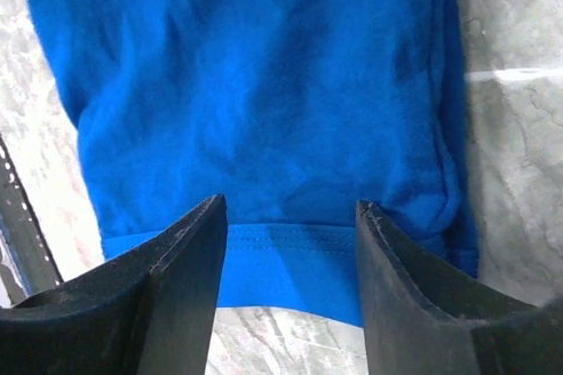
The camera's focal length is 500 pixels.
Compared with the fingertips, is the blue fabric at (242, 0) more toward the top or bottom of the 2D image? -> Top.
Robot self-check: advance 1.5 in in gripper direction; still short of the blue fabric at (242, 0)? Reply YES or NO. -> YES.
